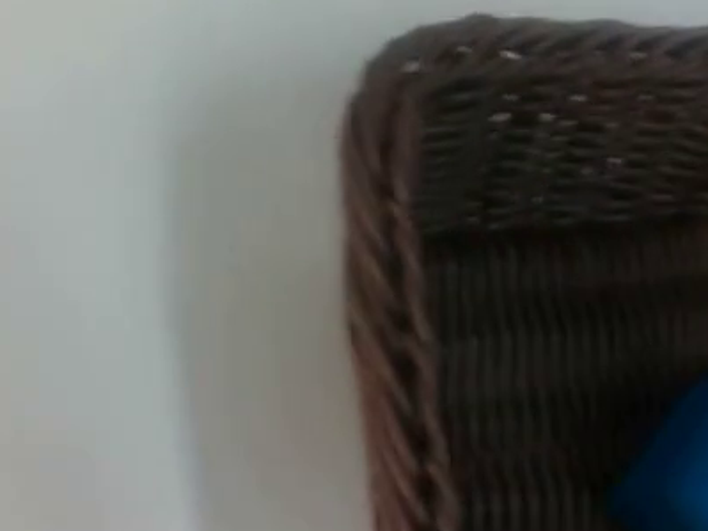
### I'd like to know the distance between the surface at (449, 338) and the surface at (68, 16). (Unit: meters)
0.140

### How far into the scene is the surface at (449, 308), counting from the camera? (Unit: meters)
0.316

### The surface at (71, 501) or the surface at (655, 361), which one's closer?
surface at (71, 501)

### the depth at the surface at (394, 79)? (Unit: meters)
0.257

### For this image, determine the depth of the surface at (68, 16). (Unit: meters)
0.309

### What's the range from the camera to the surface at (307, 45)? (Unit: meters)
0.334

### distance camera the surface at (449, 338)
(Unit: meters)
0.313

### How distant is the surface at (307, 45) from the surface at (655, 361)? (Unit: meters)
0.143

